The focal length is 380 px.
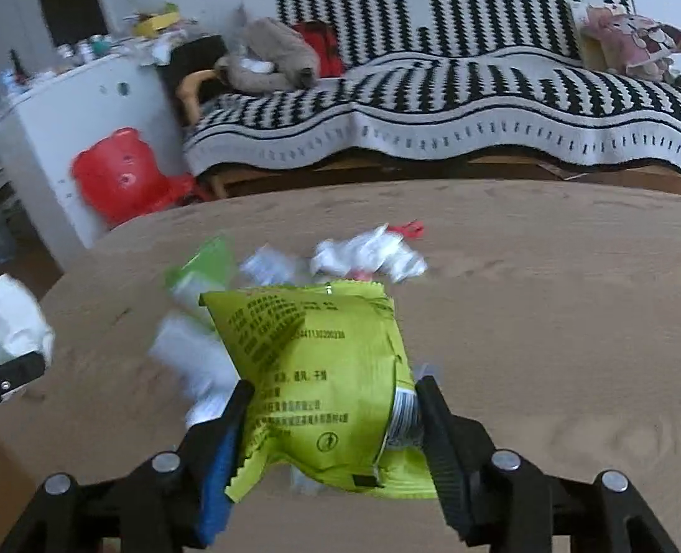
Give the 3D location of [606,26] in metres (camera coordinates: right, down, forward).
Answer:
(0.844, -0.810, 0.790)

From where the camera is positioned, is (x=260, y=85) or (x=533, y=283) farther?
(x=260, y=85)

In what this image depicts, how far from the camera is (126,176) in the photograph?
1.256m

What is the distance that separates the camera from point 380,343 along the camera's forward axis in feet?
0.387

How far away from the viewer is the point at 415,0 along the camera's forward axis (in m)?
1.144

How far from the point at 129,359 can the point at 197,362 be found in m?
0.185

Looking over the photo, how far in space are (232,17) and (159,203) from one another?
1.050m

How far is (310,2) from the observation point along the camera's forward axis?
1.267 metres

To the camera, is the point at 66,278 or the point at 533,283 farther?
the point at 66,278

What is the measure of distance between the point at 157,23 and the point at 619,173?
1.982m

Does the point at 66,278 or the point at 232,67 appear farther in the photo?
the point at 232,67

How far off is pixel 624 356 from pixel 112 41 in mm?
2000

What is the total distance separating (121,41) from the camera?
4.278 feet

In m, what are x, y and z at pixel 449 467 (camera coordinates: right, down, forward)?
(0.026, 0.045, 0.080)

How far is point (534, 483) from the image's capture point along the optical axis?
6.5 cm

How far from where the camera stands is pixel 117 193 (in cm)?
123.4

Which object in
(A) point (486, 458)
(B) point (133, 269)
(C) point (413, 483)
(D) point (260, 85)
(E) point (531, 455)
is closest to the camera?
(A) point (486, 458)

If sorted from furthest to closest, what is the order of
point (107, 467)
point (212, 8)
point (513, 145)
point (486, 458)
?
point (212, 8)
point (513, 145)
point (107, 467)
point (486, 458)

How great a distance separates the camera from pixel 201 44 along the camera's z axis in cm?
144.6

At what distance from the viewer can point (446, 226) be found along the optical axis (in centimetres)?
44.2

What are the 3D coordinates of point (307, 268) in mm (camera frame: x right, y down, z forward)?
(-38, -9, 440)

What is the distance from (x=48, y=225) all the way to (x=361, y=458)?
165.5cm

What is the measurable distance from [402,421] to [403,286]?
279 millimetres
